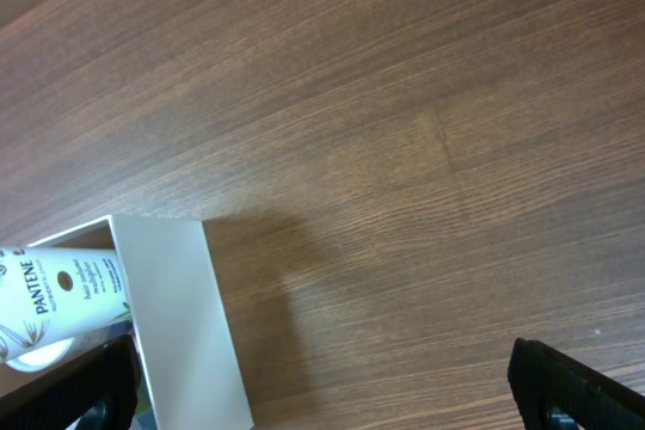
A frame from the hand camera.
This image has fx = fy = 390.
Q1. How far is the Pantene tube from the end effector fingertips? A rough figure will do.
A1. 191 millimetres

